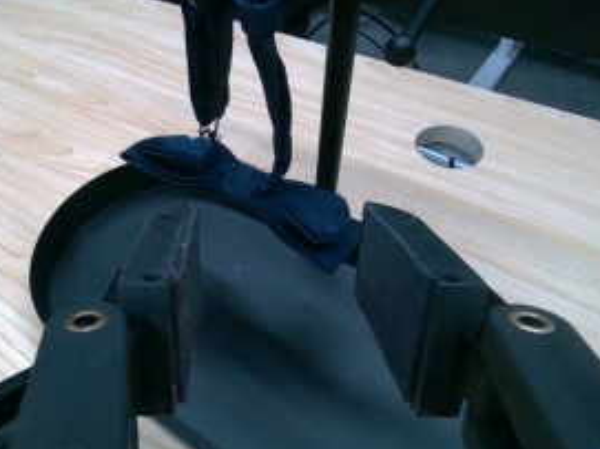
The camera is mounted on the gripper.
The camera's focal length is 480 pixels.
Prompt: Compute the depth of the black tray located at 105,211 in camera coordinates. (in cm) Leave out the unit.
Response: 32.7

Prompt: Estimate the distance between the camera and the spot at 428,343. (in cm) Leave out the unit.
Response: 8.0

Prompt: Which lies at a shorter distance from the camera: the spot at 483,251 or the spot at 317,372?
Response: spot at 317,372

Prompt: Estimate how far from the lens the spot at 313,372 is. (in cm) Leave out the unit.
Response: 26.0

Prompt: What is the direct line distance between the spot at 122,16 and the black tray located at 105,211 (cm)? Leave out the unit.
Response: 29.3

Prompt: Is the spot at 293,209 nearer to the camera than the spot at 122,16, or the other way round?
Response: spot at 293,209

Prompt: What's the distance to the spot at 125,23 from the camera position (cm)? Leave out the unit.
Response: 50.1

